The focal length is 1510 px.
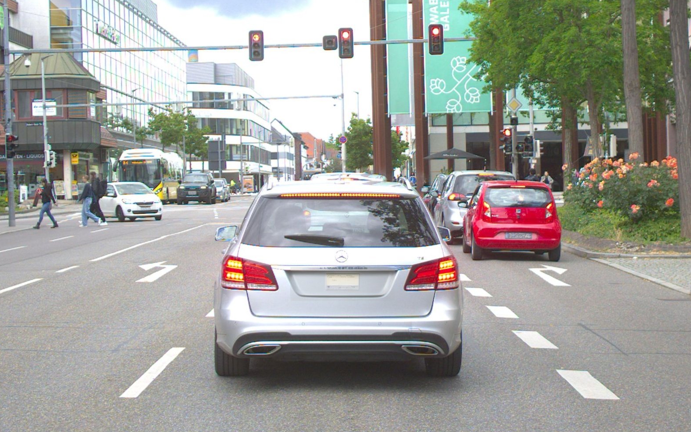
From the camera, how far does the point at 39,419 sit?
9288 millimetres

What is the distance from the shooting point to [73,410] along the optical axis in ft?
31.6

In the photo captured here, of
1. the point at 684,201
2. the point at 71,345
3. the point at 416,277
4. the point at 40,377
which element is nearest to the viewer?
the point at 416,277

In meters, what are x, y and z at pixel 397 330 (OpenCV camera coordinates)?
(0.35, 0.77, 10.13)

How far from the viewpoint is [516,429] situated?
30.0 feet

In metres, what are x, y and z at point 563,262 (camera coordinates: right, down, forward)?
(3.90, 0.83, 26.91)

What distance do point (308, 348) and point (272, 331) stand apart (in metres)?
0.27

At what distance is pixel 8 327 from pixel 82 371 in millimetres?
3541

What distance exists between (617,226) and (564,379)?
74.3ft

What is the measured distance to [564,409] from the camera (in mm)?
9783

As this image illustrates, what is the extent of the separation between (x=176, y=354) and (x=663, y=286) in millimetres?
10369

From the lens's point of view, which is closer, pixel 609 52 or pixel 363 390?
pixel 363 390

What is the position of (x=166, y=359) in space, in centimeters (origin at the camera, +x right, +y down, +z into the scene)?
(-146, 116, 1235)

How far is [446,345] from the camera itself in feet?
33.6

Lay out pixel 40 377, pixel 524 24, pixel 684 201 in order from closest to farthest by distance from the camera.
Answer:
pixel 40 377 < pixel 684 201 < pixel 524 24

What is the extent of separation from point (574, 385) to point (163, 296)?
8.88m

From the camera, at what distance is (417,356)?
1028cm

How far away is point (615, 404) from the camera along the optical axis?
10078mm

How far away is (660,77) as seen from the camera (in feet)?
135

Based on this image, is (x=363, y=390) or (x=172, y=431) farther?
(x=363, y=390)

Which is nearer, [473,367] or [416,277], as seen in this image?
[416,277]

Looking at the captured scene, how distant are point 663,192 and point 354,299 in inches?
858

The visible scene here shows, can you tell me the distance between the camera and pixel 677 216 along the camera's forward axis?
103ft
